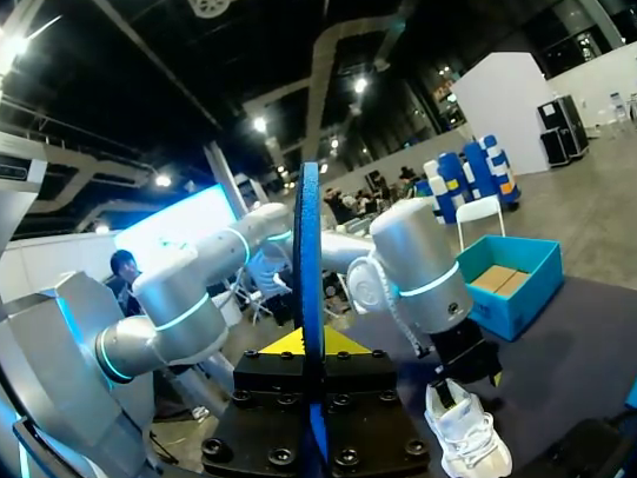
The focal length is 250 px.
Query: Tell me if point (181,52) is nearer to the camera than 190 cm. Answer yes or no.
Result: No
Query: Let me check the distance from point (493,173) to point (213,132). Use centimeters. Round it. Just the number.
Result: 569
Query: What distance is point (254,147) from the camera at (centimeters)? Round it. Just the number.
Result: 621
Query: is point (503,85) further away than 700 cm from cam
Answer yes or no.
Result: No
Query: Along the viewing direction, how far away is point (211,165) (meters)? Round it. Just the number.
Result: 5.54
